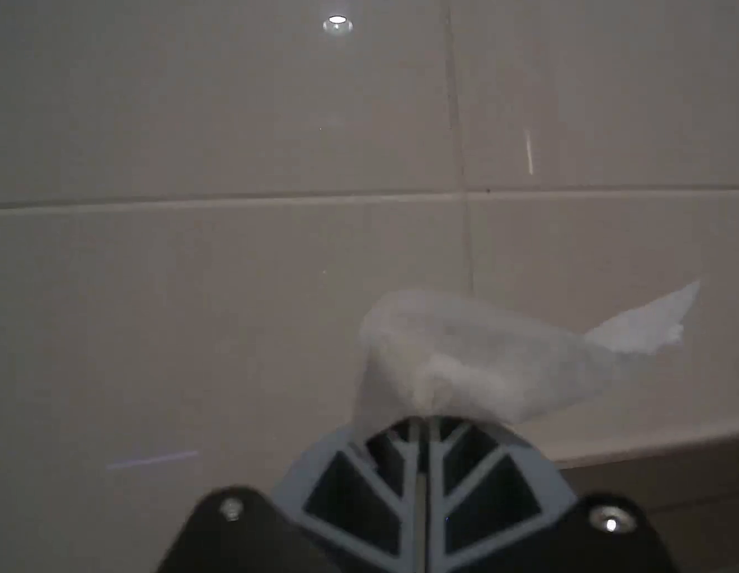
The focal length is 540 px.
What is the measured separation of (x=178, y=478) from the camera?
0.707 feet

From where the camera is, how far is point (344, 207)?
23.1 centimetres

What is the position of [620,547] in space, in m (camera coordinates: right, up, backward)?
(0.033, -0.035, -0.068)

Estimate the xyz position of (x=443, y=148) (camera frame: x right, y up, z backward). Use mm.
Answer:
(33, 61, -237)

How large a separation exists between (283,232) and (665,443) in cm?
19.3

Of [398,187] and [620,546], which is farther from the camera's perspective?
[398,187]

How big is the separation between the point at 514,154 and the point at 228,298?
0.463 ft

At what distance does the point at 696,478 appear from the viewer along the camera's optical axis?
0.727 ft

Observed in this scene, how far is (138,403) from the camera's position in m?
0.22

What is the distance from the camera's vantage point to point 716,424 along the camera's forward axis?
232 millimetres

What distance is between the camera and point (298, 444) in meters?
0.22

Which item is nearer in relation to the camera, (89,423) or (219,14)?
(89,423)

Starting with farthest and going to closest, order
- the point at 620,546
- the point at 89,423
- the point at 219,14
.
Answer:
1. the point at 219,14
2. the point at 89,423
3. the point at 620,546

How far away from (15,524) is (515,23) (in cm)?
31.4

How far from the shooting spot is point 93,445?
8.46 inches

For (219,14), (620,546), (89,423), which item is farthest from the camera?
(219,14)

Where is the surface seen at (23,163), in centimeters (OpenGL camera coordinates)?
(-14.9, 5.1, -22.5)

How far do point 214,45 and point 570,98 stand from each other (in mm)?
167

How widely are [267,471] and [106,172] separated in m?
0.14

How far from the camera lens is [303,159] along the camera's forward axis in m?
0.23

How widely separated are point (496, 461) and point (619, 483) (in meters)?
0.16

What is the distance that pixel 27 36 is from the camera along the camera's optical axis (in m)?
0.23

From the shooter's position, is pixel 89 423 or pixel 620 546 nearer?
pixel 620 546
